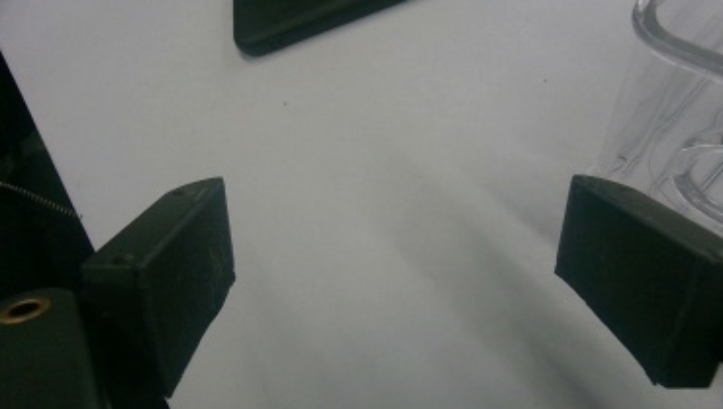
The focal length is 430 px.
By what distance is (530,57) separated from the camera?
16.8 centimetres

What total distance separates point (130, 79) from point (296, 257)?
0.164 metres

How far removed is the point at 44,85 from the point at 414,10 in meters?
0.240

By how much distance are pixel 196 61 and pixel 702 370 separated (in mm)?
244

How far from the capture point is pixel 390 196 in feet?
0.536

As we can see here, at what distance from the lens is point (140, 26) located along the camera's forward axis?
26.6cm

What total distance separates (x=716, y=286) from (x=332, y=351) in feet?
0.367

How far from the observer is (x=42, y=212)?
9.25 inches

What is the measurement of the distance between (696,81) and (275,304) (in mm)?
167

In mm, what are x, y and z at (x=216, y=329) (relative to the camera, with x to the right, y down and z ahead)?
(-56, 49, 165)

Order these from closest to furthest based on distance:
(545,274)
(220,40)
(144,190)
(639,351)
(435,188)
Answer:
(639,351)
(545,274)
(435,188)
(144,190)
(220,40)

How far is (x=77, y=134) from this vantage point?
24.2 cm

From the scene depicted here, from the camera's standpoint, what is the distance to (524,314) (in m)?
0.132

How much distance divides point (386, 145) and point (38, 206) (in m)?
0.203

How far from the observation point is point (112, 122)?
9.30 inches

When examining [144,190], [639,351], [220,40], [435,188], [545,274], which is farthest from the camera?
[220,40]

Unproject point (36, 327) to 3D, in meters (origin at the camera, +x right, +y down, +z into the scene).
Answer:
(-0.047, 0.018, 0.061)

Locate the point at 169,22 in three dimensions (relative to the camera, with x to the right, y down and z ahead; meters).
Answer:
(-0.116, -0.110, 0.257)

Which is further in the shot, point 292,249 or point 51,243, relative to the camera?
point 51,243

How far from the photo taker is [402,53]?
0.190 metres

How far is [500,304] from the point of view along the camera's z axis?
0.443 feet

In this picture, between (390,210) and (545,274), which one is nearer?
(545,274)

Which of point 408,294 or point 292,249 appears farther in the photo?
point 292,249
